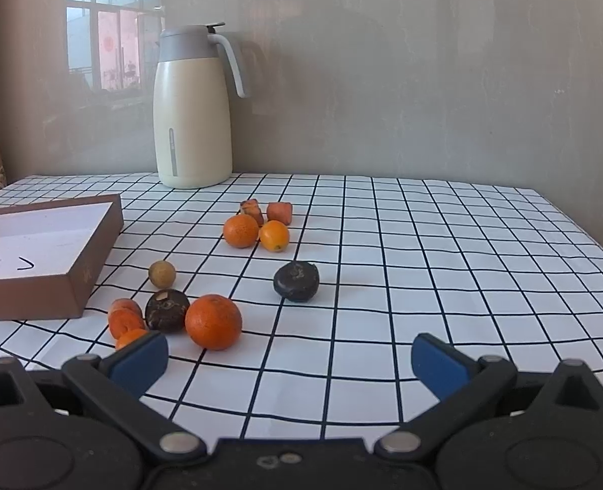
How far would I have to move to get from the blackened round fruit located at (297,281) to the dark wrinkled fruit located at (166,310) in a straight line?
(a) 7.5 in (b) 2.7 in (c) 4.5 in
(c)
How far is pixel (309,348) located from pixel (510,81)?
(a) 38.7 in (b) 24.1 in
(b)
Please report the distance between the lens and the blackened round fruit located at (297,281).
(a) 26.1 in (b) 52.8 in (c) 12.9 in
(c)
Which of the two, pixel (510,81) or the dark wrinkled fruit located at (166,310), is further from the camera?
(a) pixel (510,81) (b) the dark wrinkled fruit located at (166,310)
(a)
